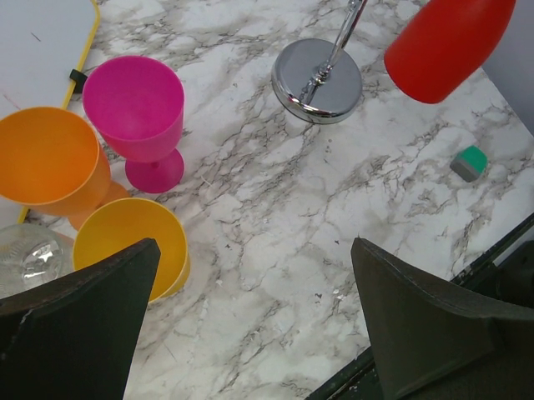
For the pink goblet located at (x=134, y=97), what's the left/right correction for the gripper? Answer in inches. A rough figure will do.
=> About 5 inches left.
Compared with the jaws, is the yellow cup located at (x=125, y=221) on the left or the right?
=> The answer is left.
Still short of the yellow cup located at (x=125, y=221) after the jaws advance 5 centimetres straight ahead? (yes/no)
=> Yes
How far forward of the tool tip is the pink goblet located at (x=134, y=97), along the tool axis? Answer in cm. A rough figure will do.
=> Close to 21 centimetres.
